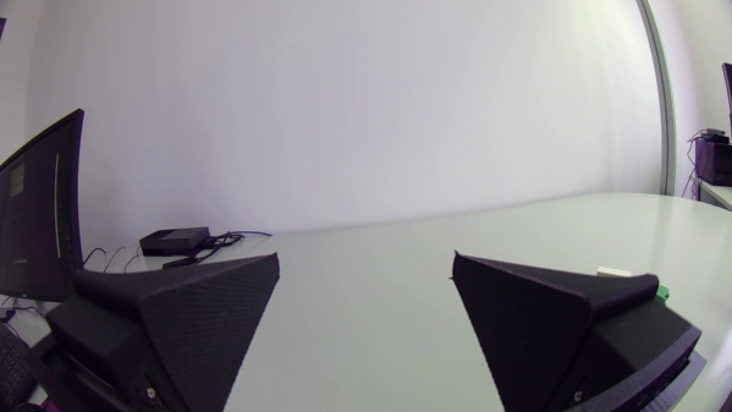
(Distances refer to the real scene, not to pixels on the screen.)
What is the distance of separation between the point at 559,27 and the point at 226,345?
1126mm

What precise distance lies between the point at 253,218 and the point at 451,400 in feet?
2.422

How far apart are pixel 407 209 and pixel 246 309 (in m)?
0.729

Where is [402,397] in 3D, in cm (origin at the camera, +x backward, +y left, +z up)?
(-23.1, -3.7, -19.5)

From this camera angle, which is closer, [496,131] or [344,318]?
[344,318]

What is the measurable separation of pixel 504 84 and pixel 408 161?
383mm

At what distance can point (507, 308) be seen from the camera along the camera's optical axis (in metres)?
0.066

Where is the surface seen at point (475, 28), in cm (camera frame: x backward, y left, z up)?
(-65.8, -33.2, 52.2)

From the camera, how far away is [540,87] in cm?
69.9

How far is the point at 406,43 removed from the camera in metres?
0.673

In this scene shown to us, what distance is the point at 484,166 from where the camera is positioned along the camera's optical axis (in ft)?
2.499

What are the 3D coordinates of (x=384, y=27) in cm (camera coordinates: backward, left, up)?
(-66.0, -5.3, 49.6)

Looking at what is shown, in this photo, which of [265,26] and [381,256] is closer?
[381,256]

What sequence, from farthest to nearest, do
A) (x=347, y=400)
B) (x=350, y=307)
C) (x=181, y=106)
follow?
(x=181, y=106), (x=350, y=307), (x=347, y=400)

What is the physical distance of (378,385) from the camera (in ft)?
0.831

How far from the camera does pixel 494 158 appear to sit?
75.5 centimetres

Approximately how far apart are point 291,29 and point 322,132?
0.322 m

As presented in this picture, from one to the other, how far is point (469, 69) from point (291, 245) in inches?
27.59

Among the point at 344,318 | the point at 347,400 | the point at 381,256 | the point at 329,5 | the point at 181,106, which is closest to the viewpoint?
the point at 347,400

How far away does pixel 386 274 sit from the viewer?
1.658ft

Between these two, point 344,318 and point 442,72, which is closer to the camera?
point 344,318

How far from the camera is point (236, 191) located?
77.7 centimetres

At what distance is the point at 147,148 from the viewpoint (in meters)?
0.731
